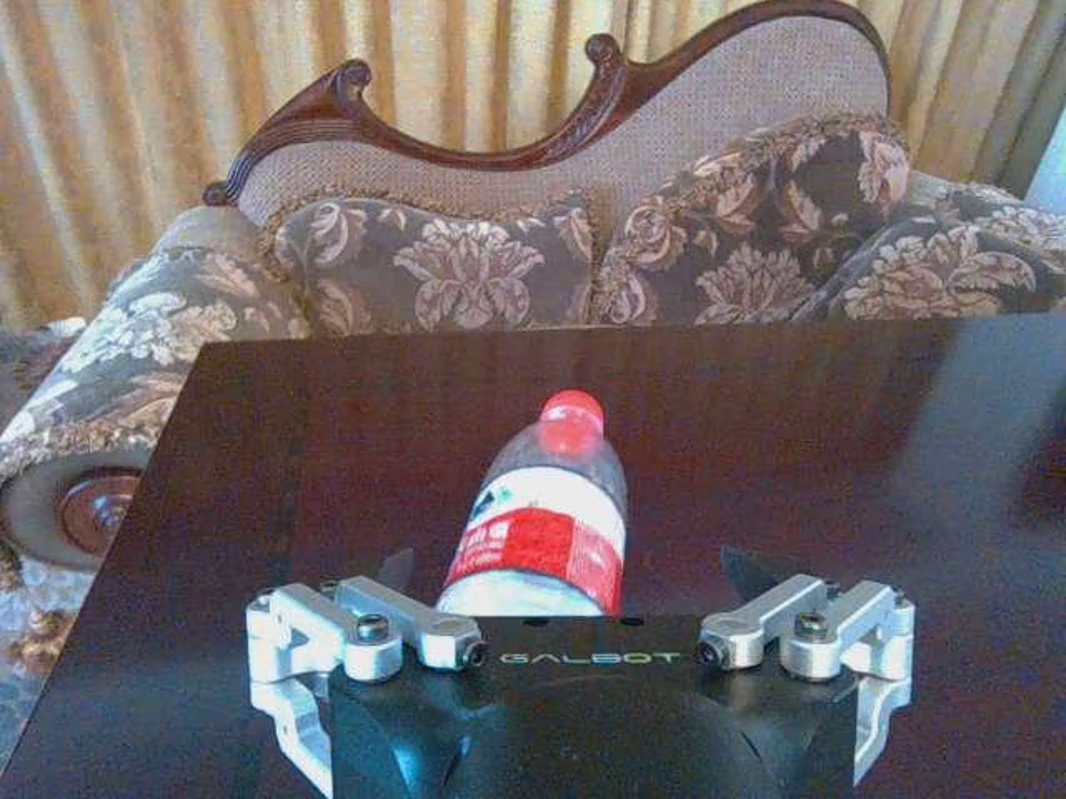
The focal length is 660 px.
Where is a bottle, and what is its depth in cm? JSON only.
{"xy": [542, 545], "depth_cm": 22.0}
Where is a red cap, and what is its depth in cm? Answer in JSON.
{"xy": [575, 411], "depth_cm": 31.1}
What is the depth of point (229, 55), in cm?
177.2
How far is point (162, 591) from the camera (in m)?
0.272
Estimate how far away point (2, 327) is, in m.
1.948
